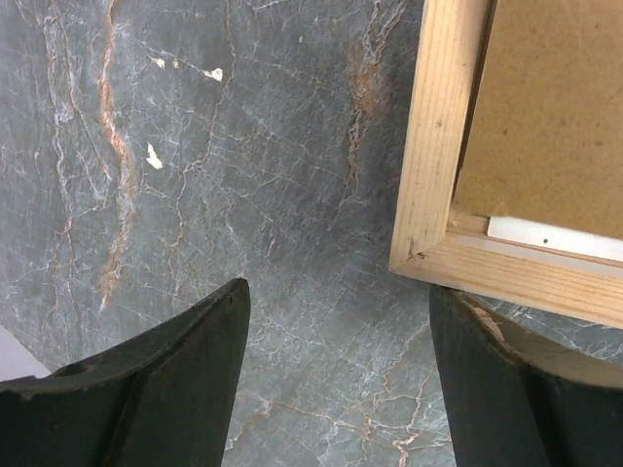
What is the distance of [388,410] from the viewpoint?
0.178 m

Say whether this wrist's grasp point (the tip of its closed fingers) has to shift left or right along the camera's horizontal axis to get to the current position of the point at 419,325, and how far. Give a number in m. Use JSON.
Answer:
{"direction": "right", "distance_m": 0.031}

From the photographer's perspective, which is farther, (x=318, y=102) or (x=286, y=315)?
(x=286, y=315)

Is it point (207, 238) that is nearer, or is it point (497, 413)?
point (497, 413)

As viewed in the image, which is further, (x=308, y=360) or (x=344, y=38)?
(x=308, y=360)

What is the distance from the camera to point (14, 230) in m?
0.236

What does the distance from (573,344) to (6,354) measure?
1.105ft

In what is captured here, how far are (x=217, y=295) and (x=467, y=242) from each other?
0.075 meters

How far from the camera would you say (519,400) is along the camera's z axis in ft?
0.231

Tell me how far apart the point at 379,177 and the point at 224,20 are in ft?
0.246

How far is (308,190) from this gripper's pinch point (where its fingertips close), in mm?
37

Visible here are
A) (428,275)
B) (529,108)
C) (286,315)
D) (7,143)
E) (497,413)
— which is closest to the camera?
(497,413)

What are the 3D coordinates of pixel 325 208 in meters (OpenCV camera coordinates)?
(0.006, -0.009, 0.155)

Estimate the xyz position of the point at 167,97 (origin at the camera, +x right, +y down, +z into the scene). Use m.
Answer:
(-0.055, -0.052, 0.165)

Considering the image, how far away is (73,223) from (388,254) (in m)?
0.159

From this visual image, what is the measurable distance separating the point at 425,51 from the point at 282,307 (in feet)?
0.381

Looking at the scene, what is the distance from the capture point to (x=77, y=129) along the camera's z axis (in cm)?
19.1

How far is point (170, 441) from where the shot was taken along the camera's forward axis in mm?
82

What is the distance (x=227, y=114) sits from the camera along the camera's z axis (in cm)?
15.8

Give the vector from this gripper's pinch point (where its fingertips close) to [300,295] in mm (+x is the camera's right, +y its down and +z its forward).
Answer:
(-14, 6, 25)

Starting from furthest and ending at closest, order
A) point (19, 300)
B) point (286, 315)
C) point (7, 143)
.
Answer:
point (19, 300), point (7, 143), point (286, 315)

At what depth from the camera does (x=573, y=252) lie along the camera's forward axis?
4.60 inches

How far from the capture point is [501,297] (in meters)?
0.119

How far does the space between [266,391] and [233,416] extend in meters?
0.032

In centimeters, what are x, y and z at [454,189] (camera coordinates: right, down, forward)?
(4.2, -1.3, 12.1)

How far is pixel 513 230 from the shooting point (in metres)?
0.122

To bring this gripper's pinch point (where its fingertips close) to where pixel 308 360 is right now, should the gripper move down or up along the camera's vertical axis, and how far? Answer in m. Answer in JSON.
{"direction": "down", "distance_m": 0.037}
